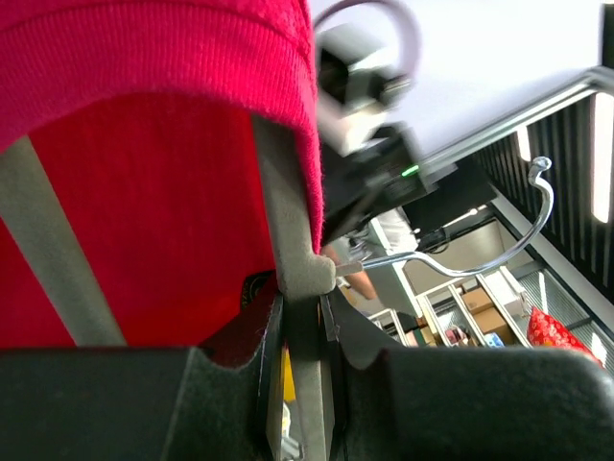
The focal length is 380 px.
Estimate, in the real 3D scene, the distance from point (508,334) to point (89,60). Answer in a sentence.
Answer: The straight-line distance between point (508,334) and point (89,60) is 4207 millimetres.
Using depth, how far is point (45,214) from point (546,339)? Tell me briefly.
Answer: Straight-line distance, point (45,214) to point (546,339): 4095 millimetres.
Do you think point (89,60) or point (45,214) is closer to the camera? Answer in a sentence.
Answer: Comparing point (89,60) and point (45,214), the smaller distance from the camera belongs to point (89,60).
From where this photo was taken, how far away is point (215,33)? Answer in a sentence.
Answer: Along the camera's viewing axis, point (215,33) is 70 millimetres out.
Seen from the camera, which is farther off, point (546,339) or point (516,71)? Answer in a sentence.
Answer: Of point (546,339) and point (516,71), the one sitting further away is point (546,339).
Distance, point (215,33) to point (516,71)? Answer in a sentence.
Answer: The vector from point (215,33) to point (516,71) has a length of 793 millimetres.
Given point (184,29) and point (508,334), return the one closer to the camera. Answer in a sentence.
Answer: Of the two, point (184,29) and point (508,334), the one nearest the camera is point (184,29).
